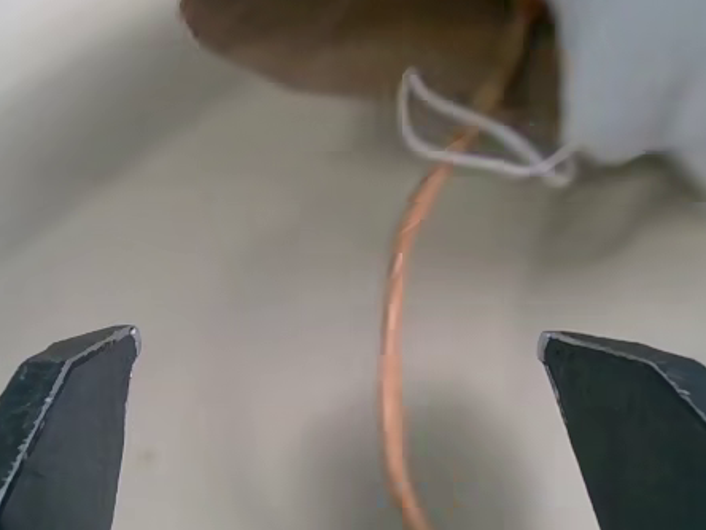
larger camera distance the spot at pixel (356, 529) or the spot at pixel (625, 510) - the spot at pixel (356, 529)
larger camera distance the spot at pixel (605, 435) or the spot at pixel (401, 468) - the spot at pixel (401, 468)
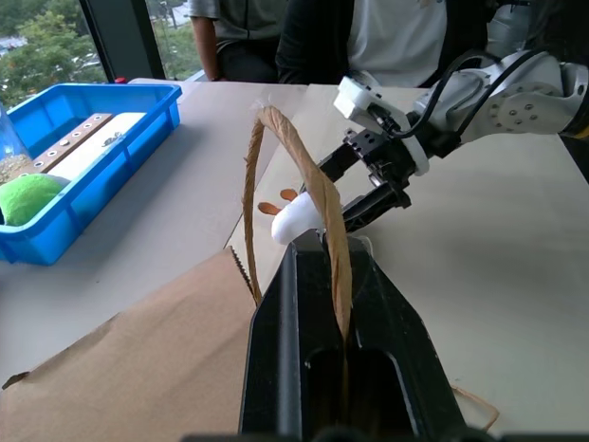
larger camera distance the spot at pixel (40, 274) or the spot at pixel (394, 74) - the spot at pixel (394, 74)
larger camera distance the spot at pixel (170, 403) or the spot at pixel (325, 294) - the spot at pixel (170, 403)
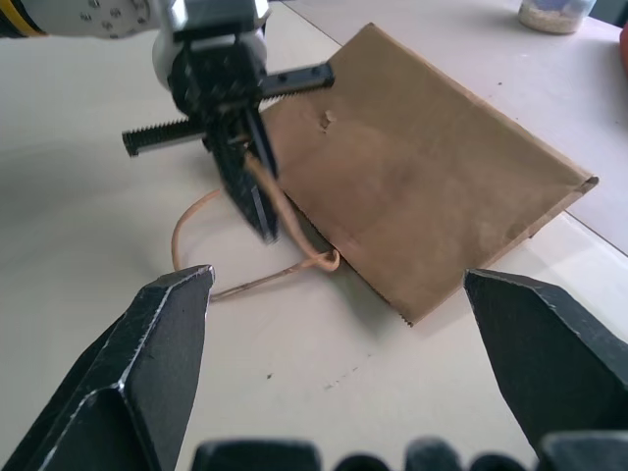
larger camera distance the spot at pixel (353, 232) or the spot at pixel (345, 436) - the spot at pixel (353, 232)
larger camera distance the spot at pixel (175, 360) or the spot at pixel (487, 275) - the spot at pixel (487, 275)
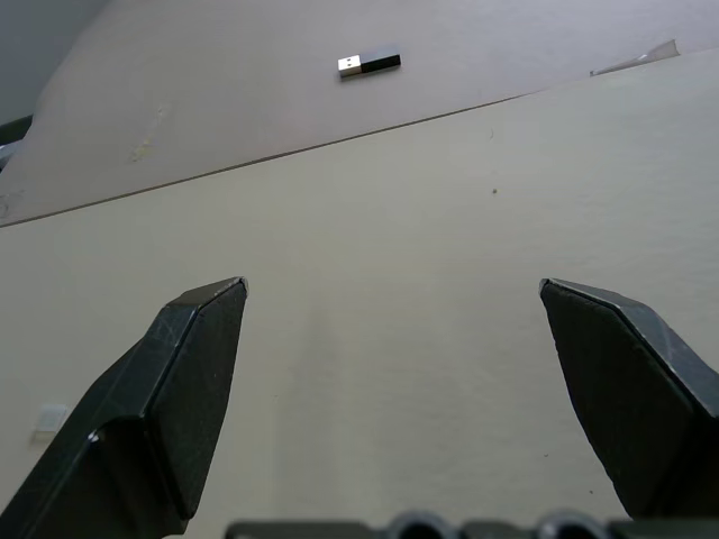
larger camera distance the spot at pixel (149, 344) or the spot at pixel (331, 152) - the spot at pixel (331, 152)
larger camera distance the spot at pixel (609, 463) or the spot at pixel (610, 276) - the spot at pixel (610, 276)
